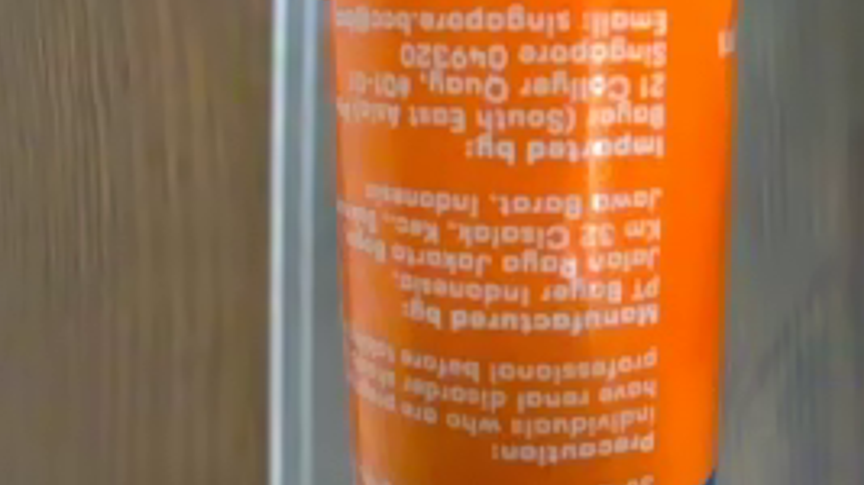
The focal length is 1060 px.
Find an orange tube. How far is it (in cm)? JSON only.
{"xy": [538, 176], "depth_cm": 6.5}
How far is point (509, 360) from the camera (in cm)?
6.8
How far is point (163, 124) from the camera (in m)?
0.241
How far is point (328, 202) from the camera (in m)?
0.224
